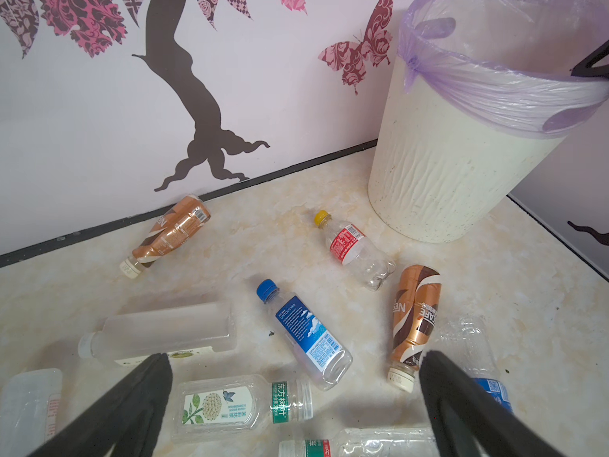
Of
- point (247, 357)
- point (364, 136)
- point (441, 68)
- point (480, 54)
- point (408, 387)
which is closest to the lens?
point (441, 68)

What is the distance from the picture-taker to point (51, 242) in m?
0.488

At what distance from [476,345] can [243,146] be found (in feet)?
1.725

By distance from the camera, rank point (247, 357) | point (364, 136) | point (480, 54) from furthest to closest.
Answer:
point (364, 136), point (480, 54), point (247, 357)

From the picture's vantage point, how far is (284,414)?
0.319m

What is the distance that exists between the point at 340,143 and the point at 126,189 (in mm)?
498

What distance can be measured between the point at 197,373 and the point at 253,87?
45.7cm

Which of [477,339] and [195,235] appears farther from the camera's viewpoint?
[195,235]

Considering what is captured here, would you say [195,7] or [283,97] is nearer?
[195,7]

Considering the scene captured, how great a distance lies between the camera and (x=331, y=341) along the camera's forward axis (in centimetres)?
35.7

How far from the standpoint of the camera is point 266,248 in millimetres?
491

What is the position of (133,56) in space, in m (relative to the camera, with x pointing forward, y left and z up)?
(0.366, 0.250, 0.235)

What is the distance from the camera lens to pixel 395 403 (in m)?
0.369

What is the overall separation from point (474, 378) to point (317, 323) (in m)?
0.214

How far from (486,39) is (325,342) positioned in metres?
0.524

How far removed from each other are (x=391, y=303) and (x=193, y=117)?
1.517 ft

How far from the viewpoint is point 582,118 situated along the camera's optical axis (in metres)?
0.308

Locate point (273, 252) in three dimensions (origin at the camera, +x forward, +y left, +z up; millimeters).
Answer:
(487, 57, -40)

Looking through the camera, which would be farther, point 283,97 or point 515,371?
point 283,97

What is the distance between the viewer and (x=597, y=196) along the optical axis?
519 mm

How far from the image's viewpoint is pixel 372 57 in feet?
1.847

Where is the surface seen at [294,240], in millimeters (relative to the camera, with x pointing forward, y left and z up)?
(502, 21, -21)

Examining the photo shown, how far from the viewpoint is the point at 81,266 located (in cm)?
45.1
